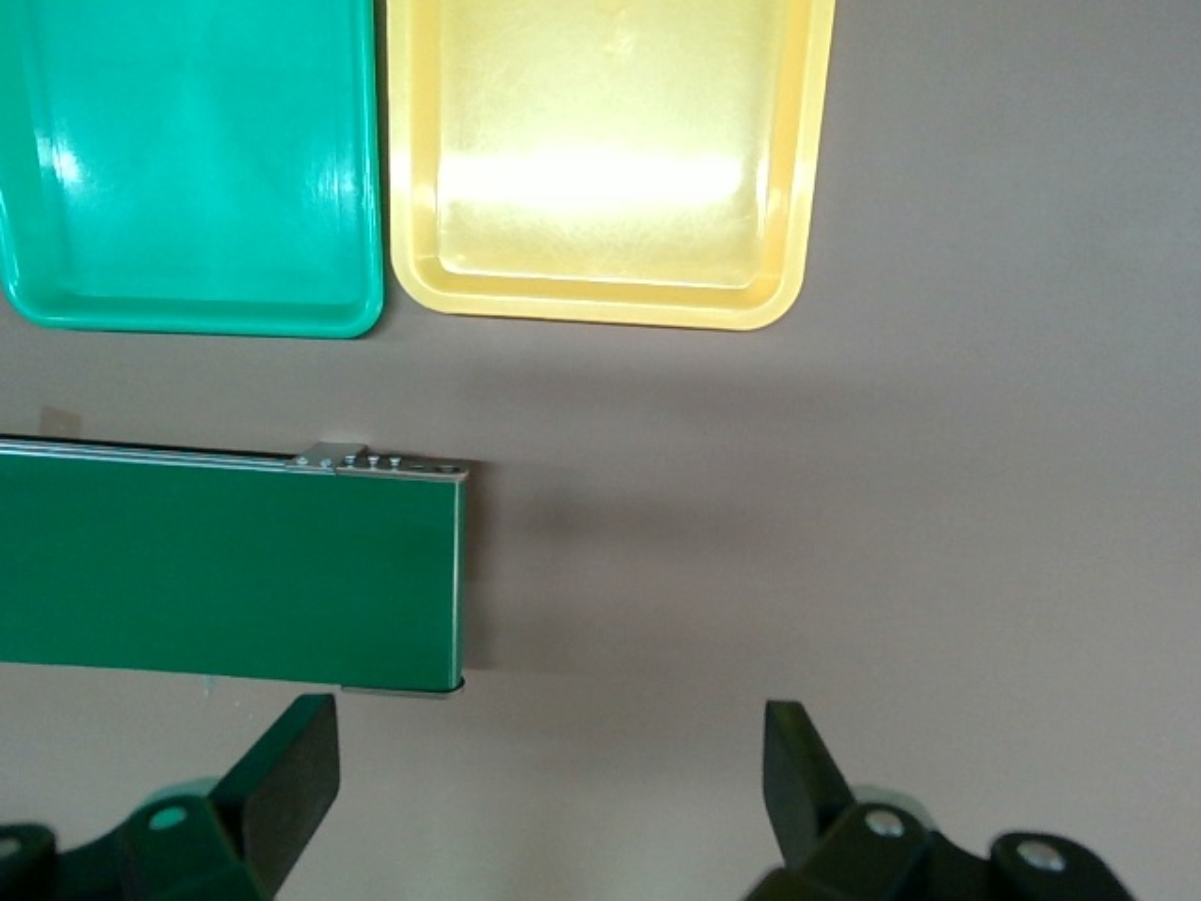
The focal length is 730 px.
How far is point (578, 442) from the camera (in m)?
0.522
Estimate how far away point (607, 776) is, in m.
0.591
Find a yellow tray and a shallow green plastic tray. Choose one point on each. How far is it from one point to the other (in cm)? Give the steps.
Yellow tray: pixel (607, 158), depth ≈ 47.5 cm
Shallow green plastic tray: pixel (190, 169), depth ≈ 47.8 cm
Gap in the image plane ≈ 27.7 cm
Depth gap = 47.8 − 47.5 = 0.3 cm
Distance = √(gap in the image plane² + depth gap²) = √(27.7² + 0.3²) = 27.7 cm
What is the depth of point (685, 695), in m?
0.572
